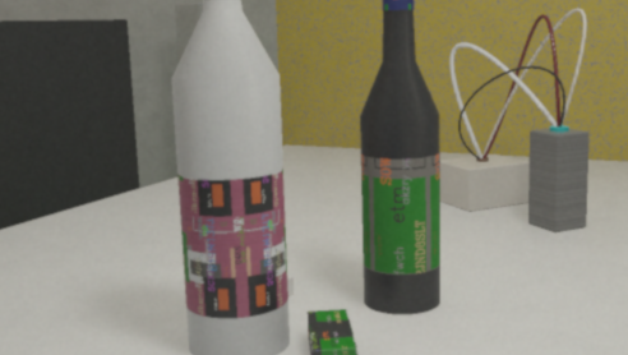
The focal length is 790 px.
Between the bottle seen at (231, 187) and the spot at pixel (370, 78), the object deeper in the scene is the spot at pixel (370, 78).
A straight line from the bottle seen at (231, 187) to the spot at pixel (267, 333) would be 12.9 cm long.
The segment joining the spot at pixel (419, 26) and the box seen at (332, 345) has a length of 112.3 cm.
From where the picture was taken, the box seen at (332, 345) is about 62.4 cm away.
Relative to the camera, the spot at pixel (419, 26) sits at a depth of 163.5 cm.
